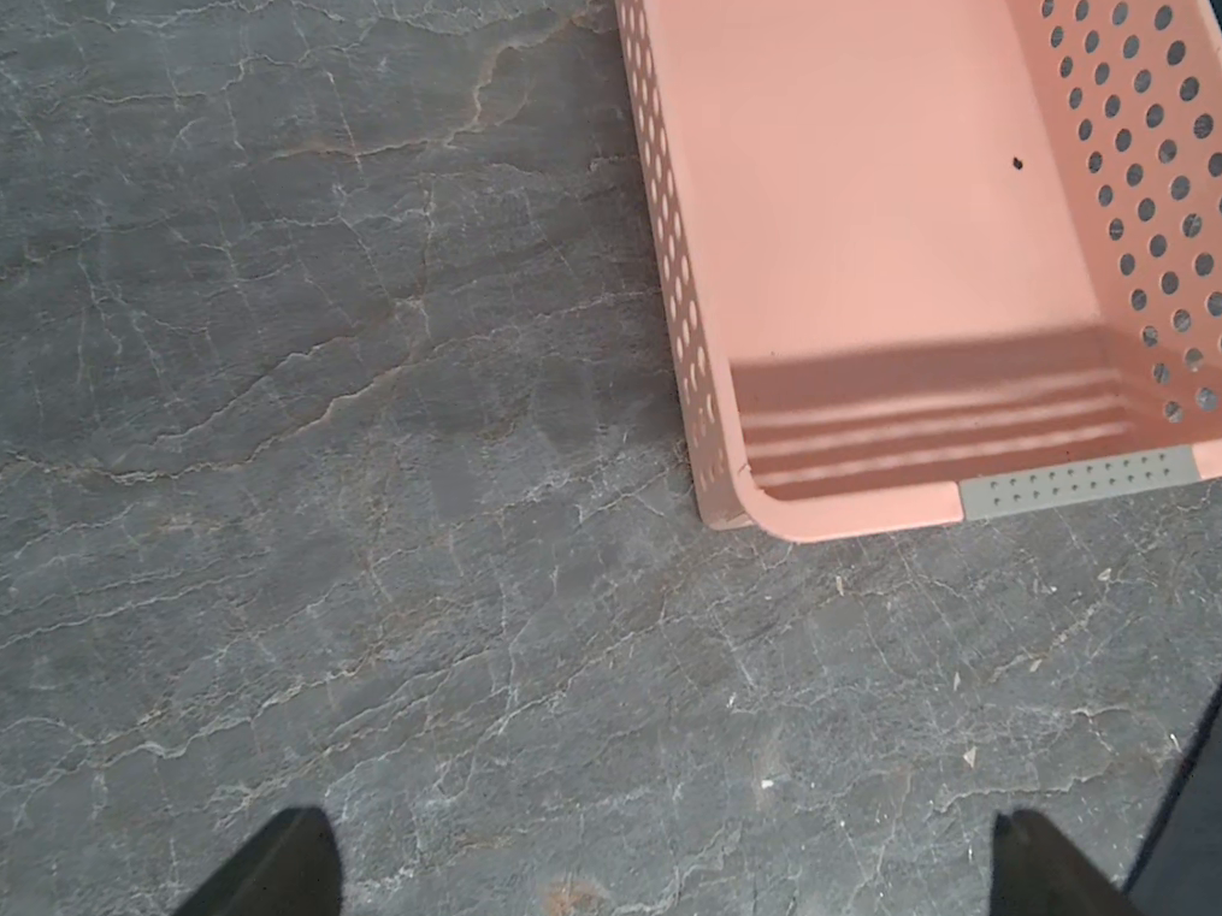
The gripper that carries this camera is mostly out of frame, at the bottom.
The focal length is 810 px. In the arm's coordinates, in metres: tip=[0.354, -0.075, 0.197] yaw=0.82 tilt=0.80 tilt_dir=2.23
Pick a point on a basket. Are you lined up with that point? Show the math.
Basket: pixel (992, 306)
Going straight down, the gripper lands at: (554, 751)
Error right in the image ≈ 0.178 m
Error up in the image ≈ 0.161 m
Image right, in the arm's axes = (cos(yaw), sin(yaw)) = (cos(0.82), sin(0.82)) = (0.682, 0.731)
Image up, in the arm's axes = (-sin(yaw), cos(yaw)) = (-0.731, 0.682)
Move = error right · image right + error up · image up = 0.178 · (0.682, 0.731) + 0.161 · (-0.731, 0.682) = (0.004, 0.240) m
Target = tip + move = (0.354, -0.075) + (0.004, 0.240) = (0.358, 0.165) m
Length of the move = √(0.004² + 0.240²) = 0.240 m
Lined up (within 0.02 m)? 0.240 ≥ 0.02, so no
